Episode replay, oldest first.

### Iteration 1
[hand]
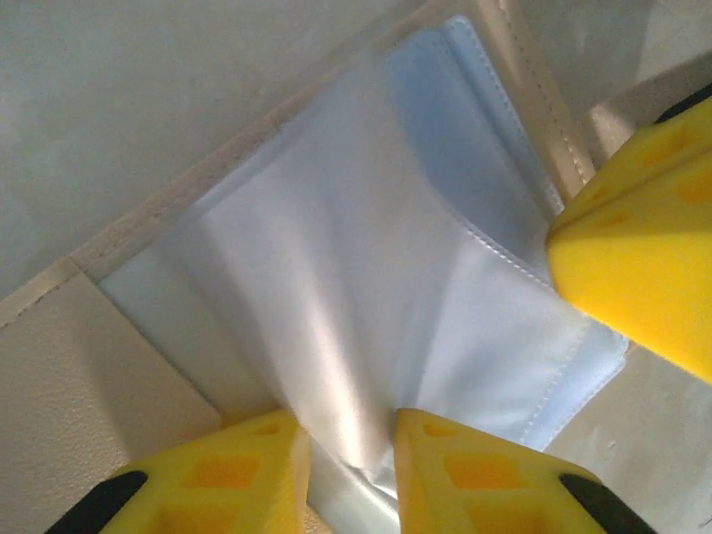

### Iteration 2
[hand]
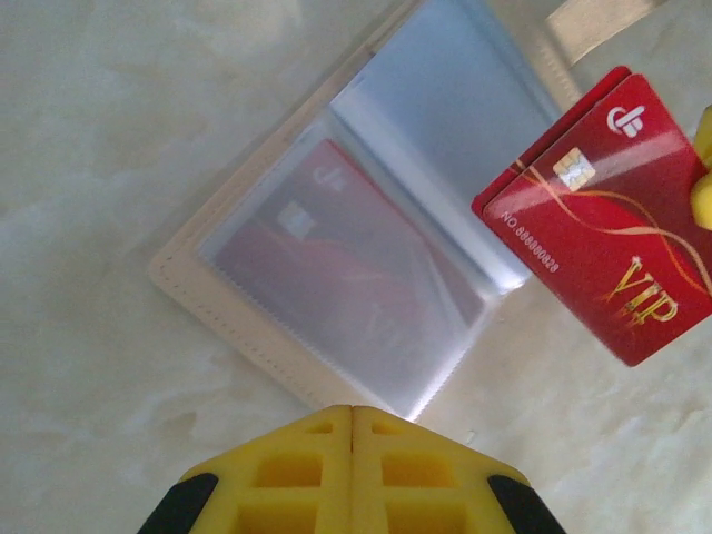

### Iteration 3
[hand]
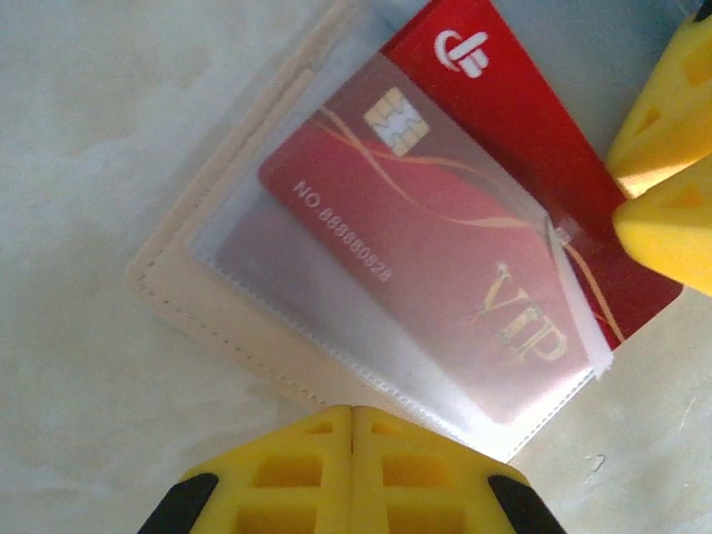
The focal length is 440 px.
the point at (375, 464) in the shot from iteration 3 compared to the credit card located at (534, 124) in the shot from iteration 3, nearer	point at (375, 464) in the shot from iteration 3
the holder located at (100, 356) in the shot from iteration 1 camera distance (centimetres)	8.1
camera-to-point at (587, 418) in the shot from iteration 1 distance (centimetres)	12.4
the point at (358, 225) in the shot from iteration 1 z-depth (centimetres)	9.2
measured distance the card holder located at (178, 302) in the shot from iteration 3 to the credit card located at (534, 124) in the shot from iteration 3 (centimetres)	8.4
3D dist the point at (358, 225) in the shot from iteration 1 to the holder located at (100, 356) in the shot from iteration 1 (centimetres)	5.6
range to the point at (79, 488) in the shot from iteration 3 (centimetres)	10.0
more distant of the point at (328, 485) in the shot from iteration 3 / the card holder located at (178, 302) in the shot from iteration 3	card holder located at (178, 302) in the shot from iteration 3
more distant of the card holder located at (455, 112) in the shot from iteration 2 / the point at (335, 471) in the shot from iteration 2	card holder located at (455, 112) in the shot from iteration 2
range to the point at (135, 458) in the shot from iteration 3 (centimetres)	10.1
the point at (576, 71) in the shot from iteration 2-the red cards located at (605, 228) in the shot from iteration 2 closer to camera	red cards located at (605, 228) in the shot from iteration 2
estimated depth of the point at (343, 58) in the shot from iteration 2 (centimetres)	14.7
